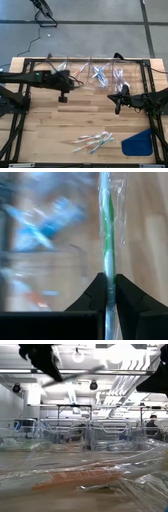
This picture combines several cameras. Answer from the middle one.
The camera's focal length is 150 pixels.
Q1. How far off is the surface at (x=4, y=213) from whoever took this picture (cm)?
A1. 46.3 centimetres

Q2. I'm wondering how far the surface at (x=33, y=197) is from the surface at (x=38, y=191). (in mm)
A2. 22 millimetres

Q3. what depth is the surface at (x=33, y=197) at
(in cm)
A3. 44.2 centimetres

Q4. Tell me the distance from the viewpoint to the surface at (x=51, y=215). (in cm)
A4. 40.1 centimetres

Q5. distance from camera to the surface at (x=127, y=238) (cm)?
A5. 31.2 centimetres

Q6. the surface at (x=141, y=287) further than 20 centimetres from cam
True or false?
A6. true

